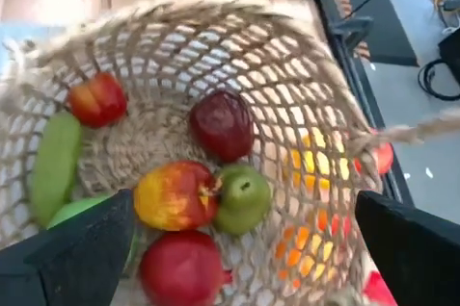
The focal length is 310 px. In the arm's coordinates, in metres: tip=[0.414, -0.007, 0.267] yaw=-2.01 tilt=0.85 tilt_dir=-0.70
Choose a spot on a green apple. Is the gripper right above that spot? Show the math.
Green apple: at (243, 197)
Spot straight below the gripper: (170, 262)
Gap right in the image ≈ 0.065 m
Gap up in the image ≈ 0.061 m
Image right, in the arm's axes = (cos(yaw), sin(yaw)) = (cos(-2.01), sin(-2.01)) = (-0.425, -0.905)
Image up, in the arm's axes = (-sin(yaw), cos(yaw)) = (0.905, -0.425)
Move = gap right · image right + gap up · image up = 0.065 · (-0.425, -0.905) + 0.061 · (0.905, -0.425) = (0.028, -0.085) m
New position = tip + move = (0.414, -0.007) + (0.028, -0.085) = (0.442, -0.092) m
Distance to move = √(0.028² + (-0.085)²) = 0.089 m
Lined up (within 0.02 m)? 0.089 ≥ 0.02, so no
